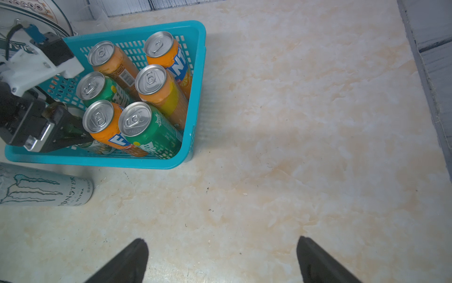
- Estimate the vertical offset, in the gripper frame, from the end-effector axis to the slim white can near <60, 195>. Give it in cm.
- 11 cm down.
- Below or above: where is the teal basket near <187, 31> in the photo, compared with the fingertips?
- Above.
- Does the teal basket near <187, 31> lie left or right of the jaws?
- Left.
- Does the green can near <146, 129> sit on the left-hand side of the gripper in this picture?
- Yes.
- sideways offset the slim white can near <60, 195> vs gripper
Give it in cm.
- 30 cm left.
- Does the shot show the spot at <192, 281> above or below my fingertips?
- Below.
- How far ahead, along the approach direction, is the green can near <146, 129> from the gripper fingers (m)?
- 0.15 m.
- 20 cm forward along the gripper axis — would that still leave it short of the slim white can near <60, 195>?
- No.
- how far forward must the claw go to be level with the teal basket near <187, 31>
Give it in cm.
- 29 cm.
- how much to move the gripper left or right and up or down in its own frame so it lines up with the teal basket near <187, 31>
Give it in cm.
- 7 cm left; 14 cm up.
